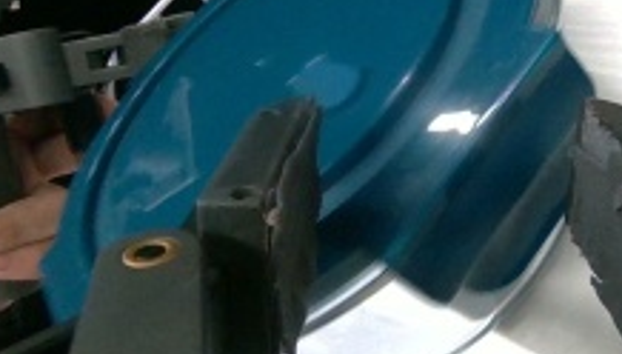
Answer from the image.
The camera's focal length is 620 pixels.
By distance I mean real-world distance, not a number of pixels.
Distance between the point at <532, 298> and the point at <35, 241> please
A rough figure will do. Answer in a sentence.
The point at <532, 298> and the point at <35, 241> sit about 20 centimetres from each other.
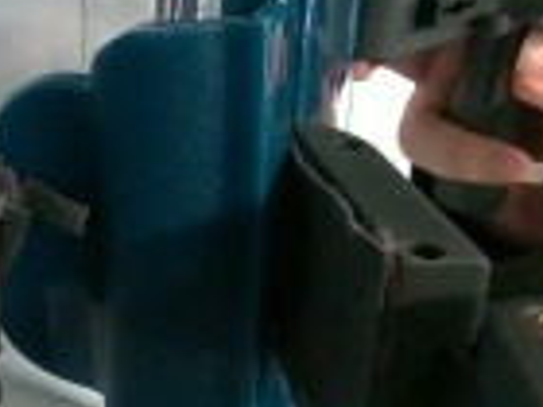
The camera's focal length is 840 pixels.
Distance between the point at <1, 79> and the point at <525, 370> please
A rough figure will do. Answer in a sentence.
The point at <1, 79> and the point at <525, 370> sit about 18 centimetres from each other.
